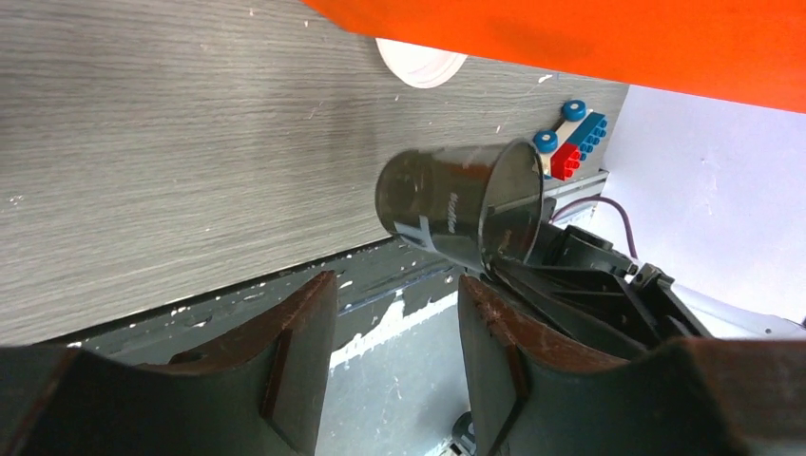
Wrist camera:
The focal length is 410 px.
left/right shift for the white lid: 1.9 cm to the right
gripper advance to level with the white lid: 22.2 cm
